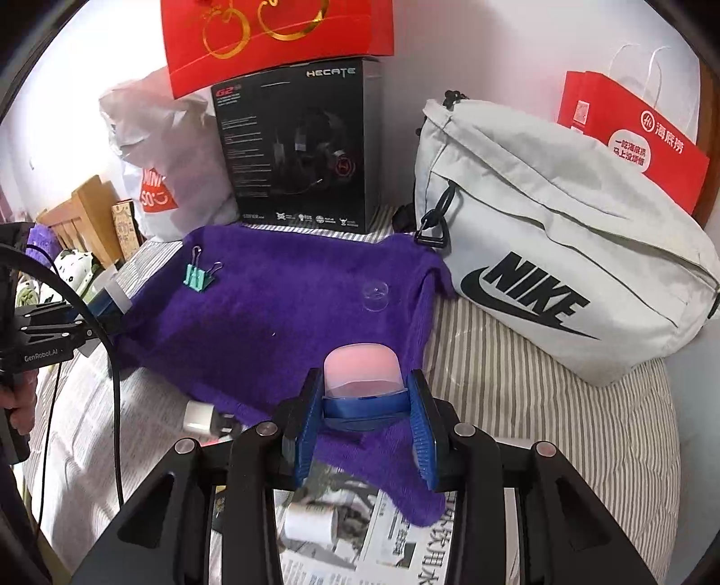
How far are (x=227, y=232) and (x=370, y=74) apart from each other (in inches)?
10.72

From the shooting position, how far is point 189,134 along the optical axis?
27.2 centimetres

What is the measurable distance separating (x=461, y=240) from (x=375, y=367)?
0.552ft

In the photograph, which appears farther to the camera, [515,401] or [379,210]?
[379,210]

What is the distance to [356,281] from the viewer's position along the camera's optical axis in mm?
300

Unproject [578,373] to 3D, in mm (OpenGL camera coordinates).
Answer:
(214, -68, -212)

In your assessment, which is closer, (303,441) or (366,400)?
(303,441)

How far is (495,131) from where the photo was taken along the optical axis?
181 mm

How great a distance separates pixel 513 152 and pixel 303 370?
0.868ft

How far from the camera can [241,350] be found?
0.811ft

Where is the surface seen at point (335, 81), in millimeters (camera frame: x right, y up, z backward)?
(-32, 237, -221)

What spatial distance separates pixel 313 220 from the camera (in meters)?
0.37

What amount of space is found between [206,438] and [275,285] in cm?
18.2

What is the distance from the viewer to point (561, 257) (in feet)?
0.59

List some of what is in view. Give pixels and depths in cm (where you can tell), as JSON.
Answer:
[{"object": "pink cap", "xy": [362, 371], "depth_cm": 11.3}, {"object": "red bag", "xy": [639, 140]}, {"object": "clip", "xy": [198, 275], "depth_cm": 29.9}, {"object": "grey Nike bag", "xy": [563, 270], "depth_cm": 17.9}, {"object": "disc", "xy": [376, 295], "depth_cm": 26.6}]

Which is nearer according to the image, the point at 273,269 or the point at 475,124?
the point at 475,124

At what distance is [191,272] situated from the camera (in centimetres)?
30.2

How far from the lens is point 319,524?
133mm
